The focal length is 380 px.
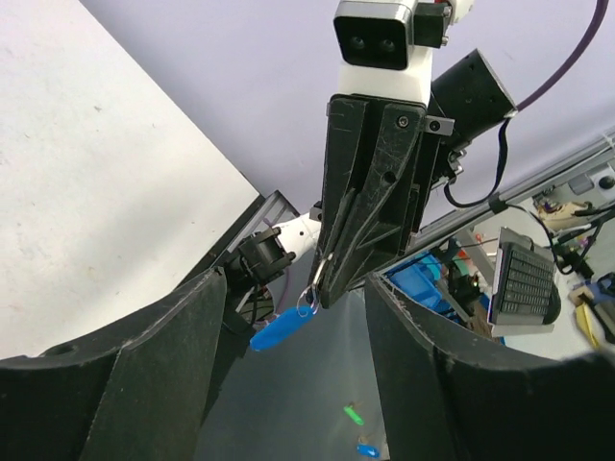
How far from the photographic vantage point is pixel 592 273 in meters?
2.604

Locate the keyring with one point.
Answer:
[282, 328]

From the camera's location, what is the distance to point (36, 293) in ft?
1.519

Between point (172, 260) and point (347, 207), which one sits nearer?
point (347, 207)

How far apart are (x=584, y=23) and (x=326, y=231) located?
0.653 metres

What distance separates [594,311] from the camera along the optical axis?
233.7 centimetres

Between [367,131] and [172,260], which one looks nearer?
[367,131]

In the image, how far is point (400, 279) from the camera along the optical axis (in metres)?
1.138

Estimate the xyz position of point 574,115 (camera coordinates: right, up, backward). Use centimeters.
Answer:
(46.8, 20.8, -65.1)

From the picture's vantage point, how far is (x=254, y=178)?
3.008 ft

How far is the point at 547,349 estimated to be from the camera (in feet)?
7.645

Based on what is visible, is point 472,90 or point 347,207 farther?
point 472,90

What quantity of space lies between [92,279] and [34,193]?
0.472 feet

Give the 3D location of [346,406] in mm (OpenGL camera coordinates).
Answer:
(82, -344, -752)

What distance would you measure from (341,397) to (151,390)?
0.745 m

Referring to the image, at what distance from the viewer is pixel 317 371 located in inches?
29.26

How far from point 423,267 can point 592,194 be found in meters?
0.567

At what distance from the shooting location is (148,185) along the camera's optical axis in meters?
0.663
